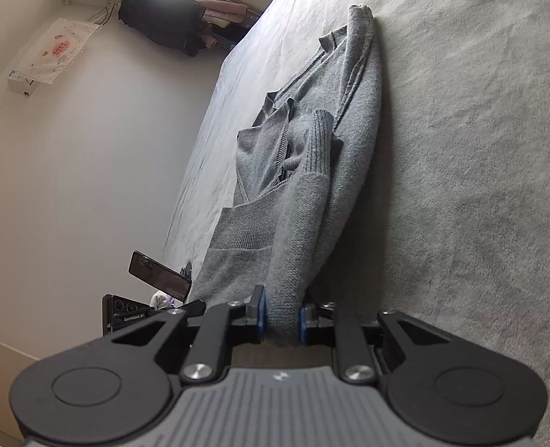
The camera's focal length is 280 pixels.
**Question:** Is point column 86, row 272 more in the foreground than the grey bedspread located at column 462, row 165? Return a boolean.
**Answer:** false

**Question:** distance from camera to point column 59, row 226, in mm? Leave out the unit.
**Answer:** 1395

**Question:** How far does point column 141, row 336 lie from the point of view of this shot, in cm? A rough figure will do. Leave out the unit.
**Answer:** 7

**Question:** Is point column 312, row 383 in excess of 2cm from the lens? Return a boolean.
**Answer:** true

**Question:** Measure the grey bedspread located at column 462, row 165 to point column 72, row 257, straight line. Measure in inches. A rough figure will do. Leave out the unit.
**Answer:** 76

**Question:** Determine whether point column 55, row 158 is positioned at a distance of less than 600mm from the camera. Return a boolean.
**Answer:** false

